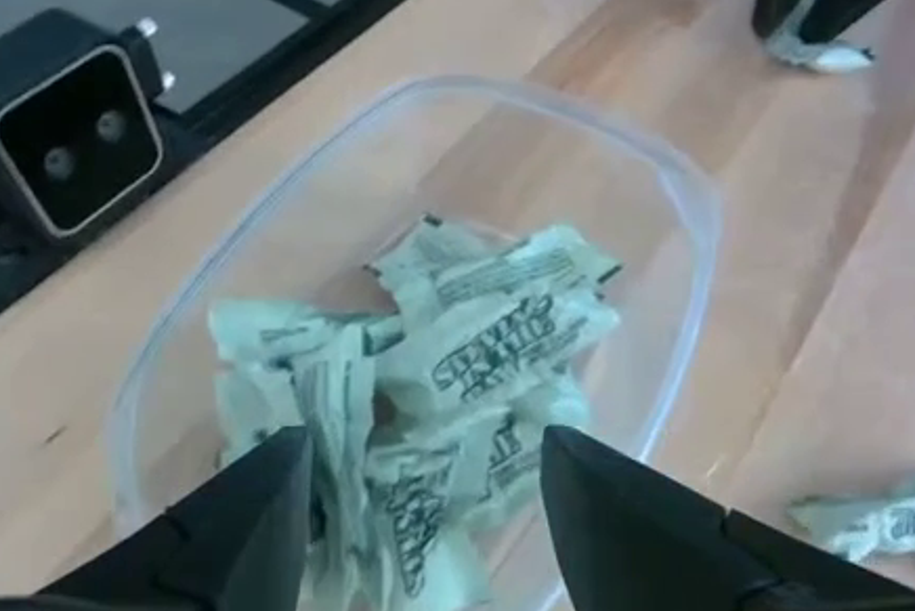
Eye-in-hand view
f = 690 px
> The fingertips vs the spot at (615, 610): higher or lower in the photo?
higher
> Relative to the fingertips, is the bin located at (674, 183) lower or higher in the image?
higher
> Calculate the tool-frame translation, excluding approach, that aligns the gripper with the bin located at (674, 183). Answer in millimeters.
right: 89 and up: 27
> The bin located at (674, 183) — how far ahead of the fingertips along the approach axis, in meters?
0.136
